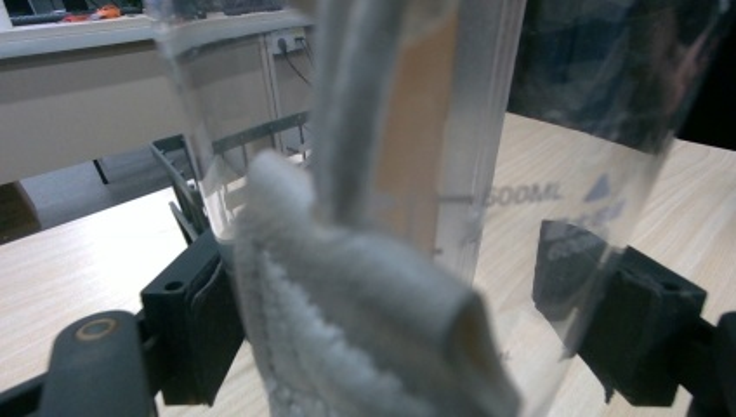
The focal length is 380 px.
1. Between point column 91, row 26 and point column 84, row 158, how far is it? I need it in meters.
around 0.447 meters
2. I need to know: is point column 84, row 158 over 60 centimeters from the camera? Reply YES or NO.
YES
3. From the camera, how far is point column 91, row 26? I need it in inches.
around 46.6 inches
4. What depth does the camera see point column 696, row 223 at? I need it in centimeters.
around 29.9 centimeters
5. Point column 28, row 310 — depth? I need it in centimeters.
around 26.2 centimeters
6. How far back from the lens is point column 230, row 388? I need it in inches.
around 8.0 inches
